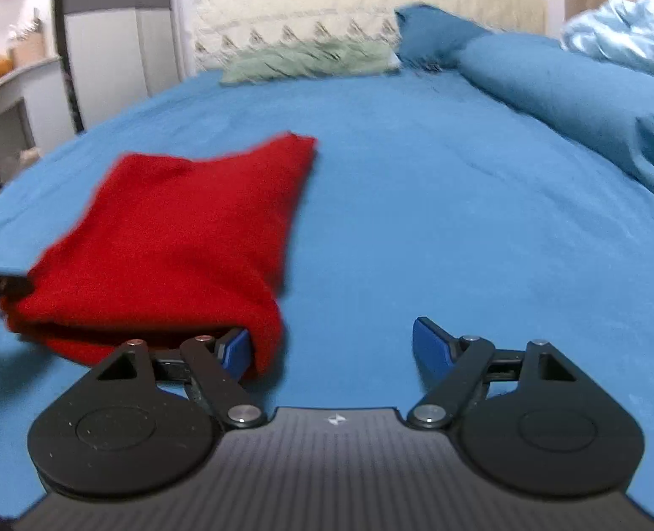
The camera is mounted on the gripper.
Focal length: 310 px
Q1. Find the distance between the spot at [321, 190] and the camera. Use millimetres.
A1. 301

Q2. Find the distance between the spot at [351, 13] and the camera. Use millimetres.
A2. 1042

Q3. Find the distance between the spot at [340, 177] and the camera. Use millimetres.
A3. 324

